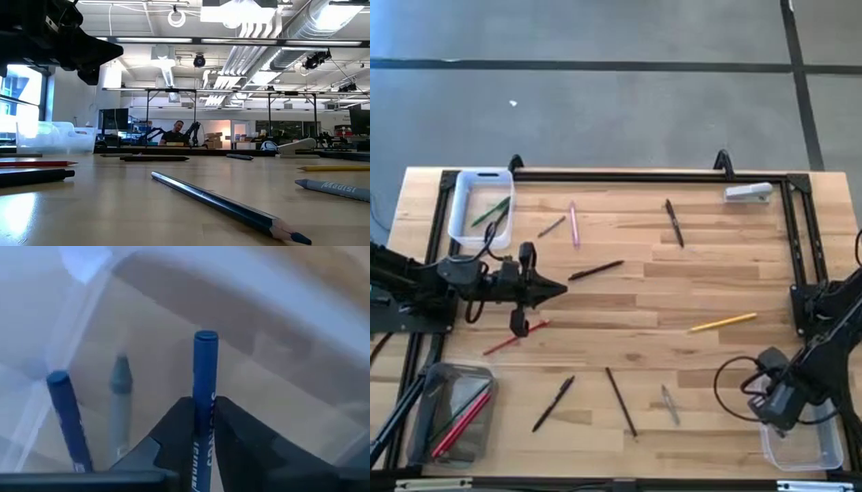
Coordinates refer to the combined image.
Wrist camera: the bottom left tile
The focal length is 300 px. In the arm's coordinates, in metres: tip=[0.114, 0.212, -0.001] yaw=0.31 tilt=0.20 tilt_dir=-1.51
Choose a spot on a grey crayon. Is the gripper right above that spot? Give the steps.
Grey crayon: at (118, 399)
Going straight down, the gripper lands at: (206, 394)
Error right in the image ≈ -0.034 m
Error up in the image ≈ -0.003 m
Image right, in the arm's axes = (cos(yaw), sin(yaw)) = (cos(0.31), sin(0.31)) = (0.952, 0.305)
Image up, in the arm's axes = (-sin(yaw), cos(yaw)) = (-0.305, 0.952)
Move = error right × image right + error up × image up = -0.034 × (0.952, 0.305) + (-0.003) × (-0.305, 0.952) = (-0.031, -0.013) m
New position = tip + move = (0.114, 0.212) + (-0.031, -0.013) = (0.083, 0.199) m
Length of the move = √((-0.031)² + (-0.013)²) = 0.034 m
Lined up (within 0.02 m)? 0.034 ≥ 0.02, so no
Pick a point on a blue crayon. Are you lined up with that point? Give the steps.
Blue crayon: at (203, 391)
Going straight down, the gripper lands at: (206, 394)
Error right in the image ≈ -0.003 m
Error up in the image ≈ 0.015 m
Image right, in the arm's axes = (cos(yaw), sin(yaw)) = (cos(0.31), sin(0.31)) = (0.952, 0.305)
Image up, in the arm's axes = (-sin(yaw), cos(yaw)) = (-0.305, 0.952)
Move = error right × image right + error up × image up = -0.003 × (0.952, 0.305) + 0.015 × (-0.305, 0.952) = (-0.007, 0.013) m
New position = tip + move = (0.114, 0.212) + (-0.007, 0.013) = (0.107, 0.225) m
Length of the move = √((-0.007)² + 0.013²) = 0.015 m
Lined up (within 0.02 m)? 0.015 < 0.02, so yes
